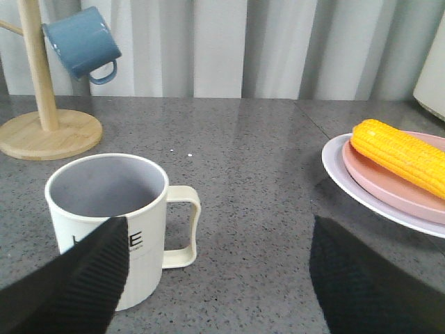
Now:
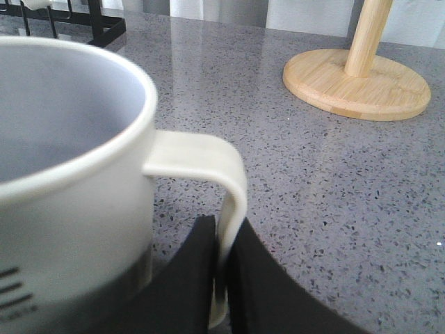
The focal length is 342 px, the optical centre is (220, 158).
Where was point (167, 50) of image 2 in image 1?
out of view
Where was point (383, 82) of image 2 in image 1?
[67, 132]
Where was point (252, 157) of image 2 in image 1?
out of view
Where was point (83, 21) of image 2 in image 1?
out of view
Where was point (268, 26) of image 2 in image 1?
[8, 93]
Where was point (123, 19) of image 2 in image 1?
out of view
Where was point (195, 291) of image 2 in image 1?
on the gripper
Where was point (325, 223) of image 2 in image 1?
out of view
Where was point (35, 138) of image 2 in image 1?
out of view
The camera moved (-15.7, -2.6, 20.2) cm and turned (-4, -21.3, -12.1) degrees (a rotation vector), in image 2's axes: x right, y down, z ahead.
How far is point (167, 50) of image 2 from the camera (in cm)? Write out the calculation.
Match in image 1: out of view, so can't triangulate
Depth ≈ 37.2 cm
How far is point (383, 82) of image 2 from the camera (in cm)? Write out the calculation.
Match in image 1: (67, 132)
Lens distortion: small
With the camera's turn undone = (67, 132) rotated by (4, 21.3, 12.1) degrees = (212, 94)
Parallax in x = 212 - 383 = -171 px
Pixels from centre = 212 - 220 = -8 px
Depth = (focal length × move right - pixels from centre × move ahead) / parallax = (342 × (-15.7) - (-8) × 20.2) / (-171) = (-5369.4 - (-161.6)) / (-171) = -5207.8 / (-171) = 30.5 cm
